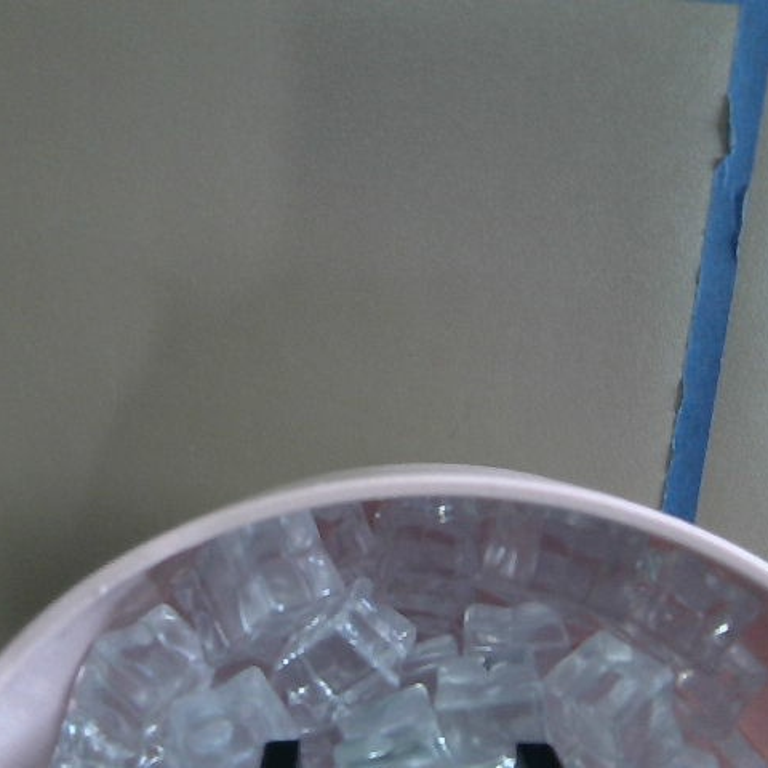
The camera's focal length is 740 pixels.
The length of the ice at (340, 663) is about 34 mm.
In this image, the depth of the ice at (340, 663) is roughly 171 mm.
